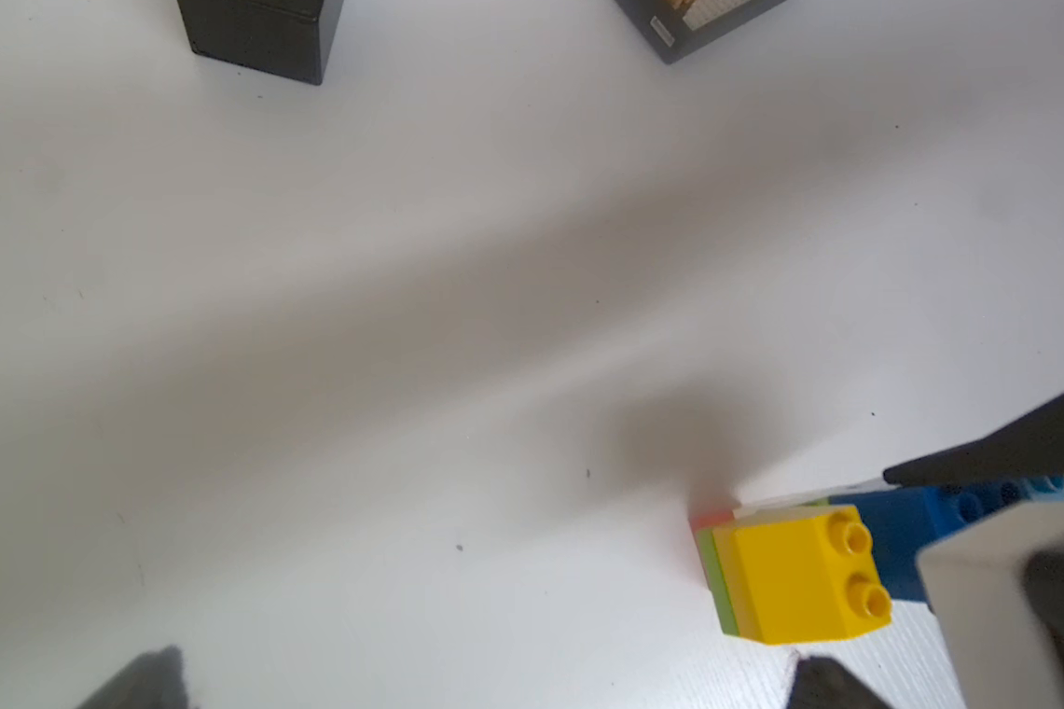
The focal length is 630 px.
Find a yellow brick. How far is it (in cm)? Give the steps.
Position in the image: (804, 587)
Edge pixels: (729, 595), (871, 558)
Size in pixels = √((871 - 729)² + (595 - 558)²) = 147 px
Actual size ≈ 5.0 cm
Distance from the camera = focal length × actual size / size in pixels = 630 × 5.0 / 147 = 21.4 cm
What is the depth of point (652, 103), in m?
0.382
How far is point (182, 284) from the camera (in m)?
0.289
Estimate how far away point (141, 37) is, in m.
0.326
